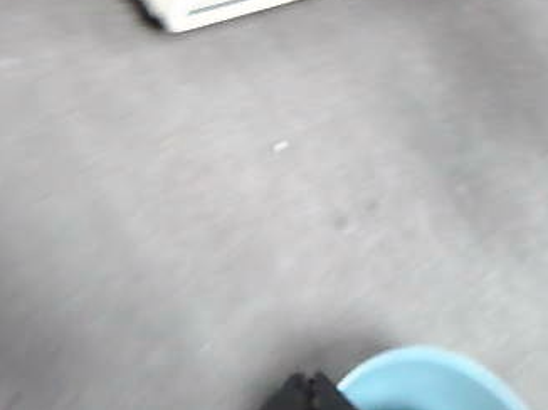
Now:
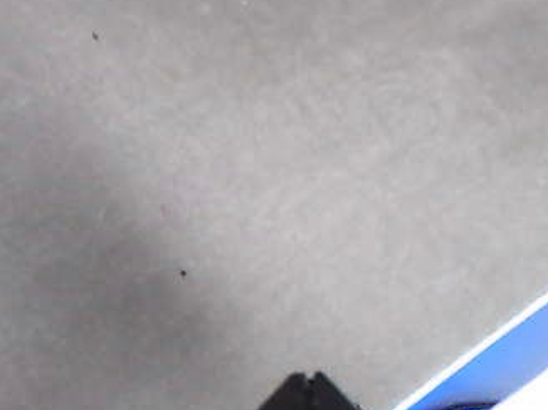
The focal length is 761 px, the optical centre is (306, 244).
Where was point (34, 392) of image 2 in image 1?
out of view
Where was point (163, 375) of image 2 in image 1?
out of view
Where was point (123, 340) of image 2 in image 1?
out of view
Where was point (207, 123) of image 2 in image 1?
out of view
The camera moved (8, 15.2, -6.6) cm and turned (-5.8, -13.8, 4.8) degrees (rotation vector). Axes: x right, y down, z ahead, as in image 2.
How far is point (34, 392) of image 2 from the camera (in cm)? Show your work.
Match in image 1: out of view, so can't triangulate
Depth by eye ≈ 34.8 cm
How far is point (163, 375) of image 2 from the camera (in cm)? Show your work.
Match in image 1: out of view, so can't triangulate
Depth by eye ≈ 35.7 cm
